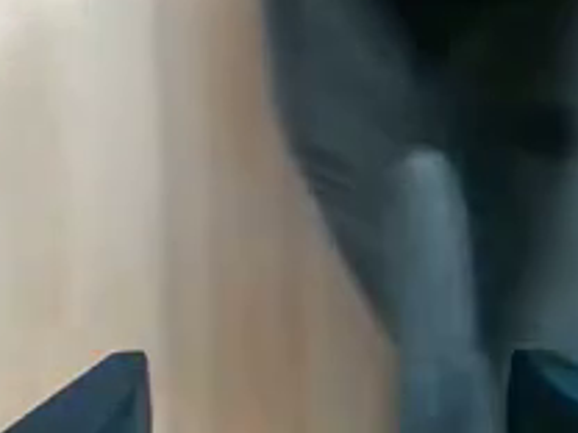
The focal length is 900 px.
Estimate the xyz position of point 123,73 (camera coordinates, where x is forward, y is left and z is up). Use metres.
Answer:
(0.171, 0.031, 0.027)

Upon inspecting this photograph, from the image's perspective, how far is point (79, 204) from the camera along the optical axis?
167 mm

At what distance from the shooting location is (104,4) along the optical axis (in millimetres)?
172

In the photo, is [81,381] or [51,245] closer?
[81,381]

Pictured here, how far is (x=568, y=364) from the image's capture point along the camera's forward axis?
10.1cm

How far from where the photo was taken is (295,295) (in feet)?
0.559

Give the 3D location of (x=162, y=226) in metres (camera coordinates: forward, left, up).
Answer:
(0.169, 0.024, -0.002)

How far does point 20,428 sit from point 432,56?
104 mm

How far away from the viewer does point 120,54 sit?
0.563ft

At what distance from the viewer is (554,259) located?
0.156 m

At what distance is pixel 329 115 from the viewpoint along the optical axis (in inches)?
6.15

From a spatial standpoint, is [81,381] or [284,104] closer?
[81,381]

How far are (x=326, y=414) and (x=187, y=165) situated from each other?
5.3cm

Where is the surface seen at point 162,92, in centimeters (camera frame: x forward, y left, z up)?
(17.2, 2.4, 2.3)

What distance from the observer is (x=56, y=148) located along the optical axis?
16.8cm

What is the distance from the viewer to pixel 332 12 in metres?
0.154

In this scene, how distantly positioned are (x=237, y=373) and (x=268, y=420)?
0.010 metres

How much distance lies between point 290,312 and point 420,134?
41mm

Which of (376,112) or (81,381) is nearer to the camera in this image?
(81,381)

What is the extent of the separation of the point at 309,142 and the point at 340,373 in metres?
0.044

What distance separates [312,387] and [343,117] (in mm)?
51
